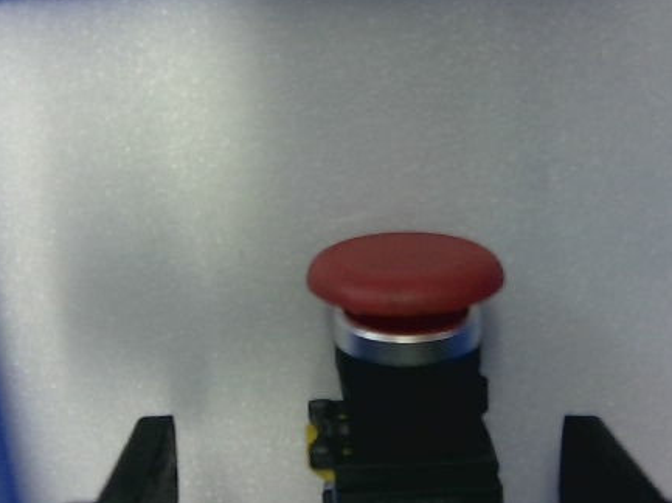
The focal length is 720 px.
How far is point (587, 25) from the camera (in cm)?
15.6
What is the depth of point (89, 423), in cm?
16.8
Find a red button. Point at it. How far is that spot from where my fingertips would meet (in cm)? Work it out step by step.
Where the fingertips would meet: at (376, 438), depth ≈ 16.0 cm
Red button: at (407, 281), depth ≈ 13.0 cm
Forward = object depth - fingertip depth = 13.0 - 16.0 = -3.0 cm
Right of the fingertips ≈ 0.3 cm
Down from the fingertips ≈ -3.9 cm
Straight-line distance = √(forward² + right² + down²) = √((-3.0)² + 0.3² + (-3.9)²) = 4.9 cm
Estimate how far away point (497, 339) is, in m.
0.167
